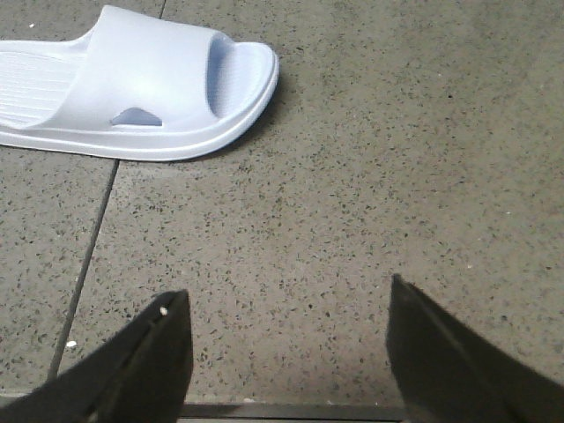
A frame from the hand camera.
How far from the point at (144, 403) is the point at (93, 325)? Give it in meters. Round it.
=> 0.17 m
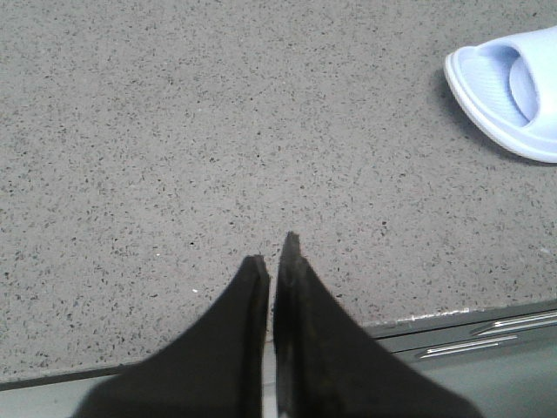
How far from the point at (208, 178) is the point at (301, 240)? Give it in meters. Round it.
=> 0.08 m
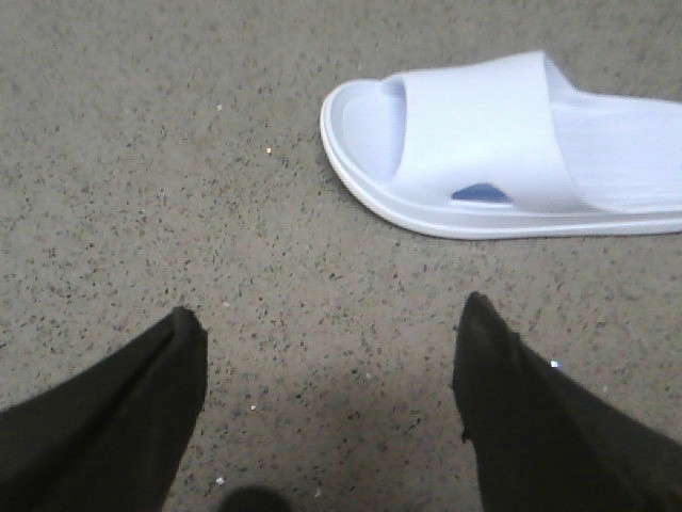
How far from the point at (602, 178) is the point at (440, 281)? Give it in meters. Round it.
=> 0.11 m
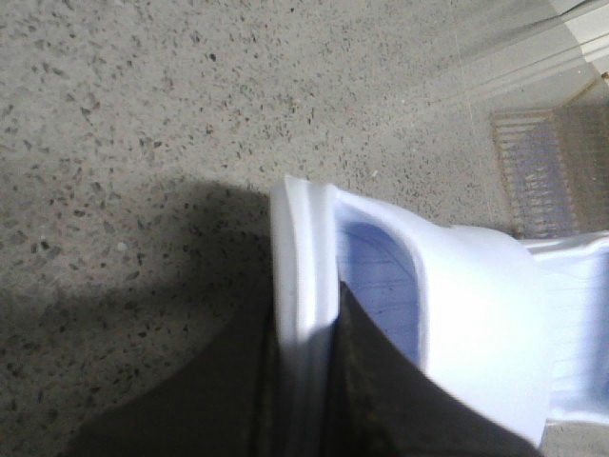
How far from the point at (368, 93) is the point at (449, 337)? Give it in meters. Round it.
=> 0.15 m
